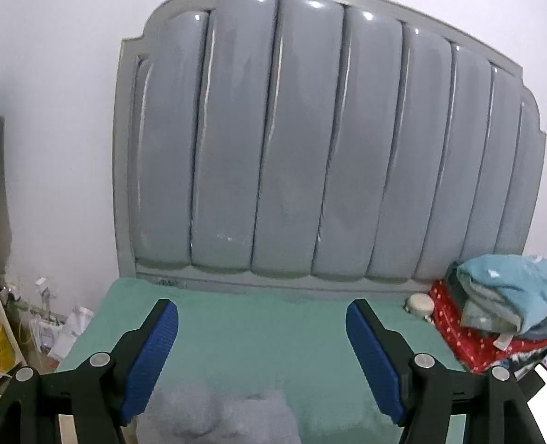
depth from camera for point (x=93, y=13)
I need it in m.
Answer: 0.600 m.
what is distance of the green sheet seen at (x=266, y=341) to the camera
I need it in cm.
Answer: 66.4 cm.
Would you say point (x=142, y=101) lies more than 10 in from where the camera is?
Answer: Yes.
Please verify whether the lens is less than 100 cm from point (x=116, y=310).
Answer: Yes.
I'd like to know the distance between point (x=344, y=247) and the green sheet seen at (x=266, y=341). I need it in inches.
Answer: 13.0 in.
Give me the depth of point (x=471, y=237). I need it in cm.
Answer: 79.2 cm.
